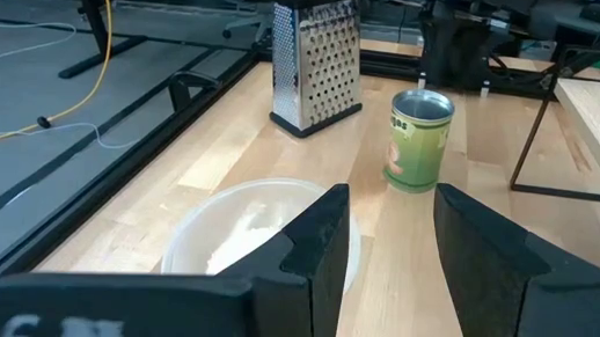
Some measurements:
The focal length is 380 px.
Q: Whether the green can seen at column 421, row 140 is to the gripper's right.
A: Yep.
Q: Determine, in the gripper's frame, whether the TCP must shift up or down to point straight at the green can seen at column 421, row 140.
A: Move the gripper down.
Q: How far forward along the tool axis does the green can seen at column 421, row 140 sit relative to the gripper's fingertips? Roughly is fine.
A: 0.27 meters along the approach axis.
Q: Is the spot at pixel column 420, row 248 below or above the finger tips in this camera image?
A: The spot at pixel column 420, row 248 appears below the finger tips in the camera image.
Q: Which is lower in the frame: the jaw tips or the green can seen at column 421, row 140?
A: The jaw tips are lower in the frame.
